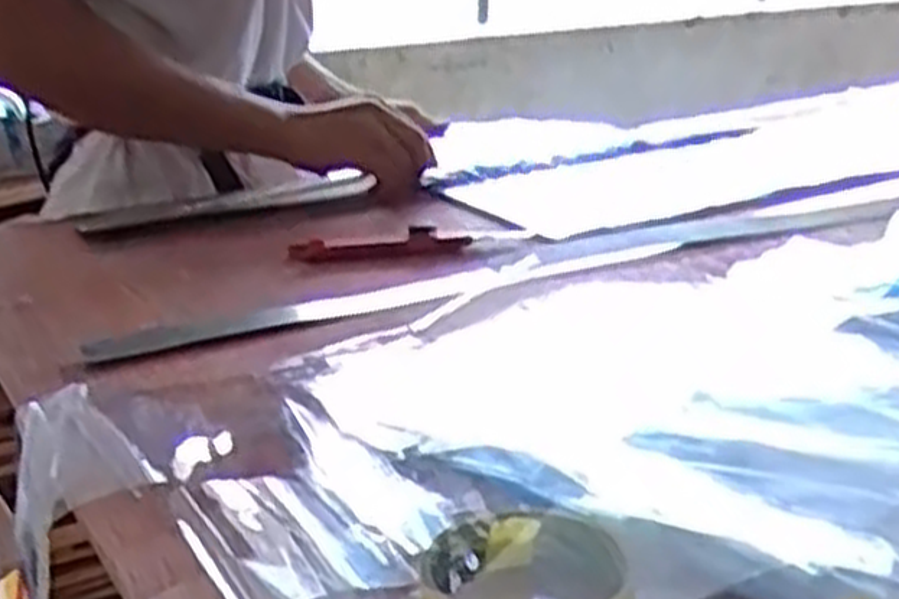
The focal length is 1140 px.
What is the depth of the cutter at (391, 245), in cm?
85.7
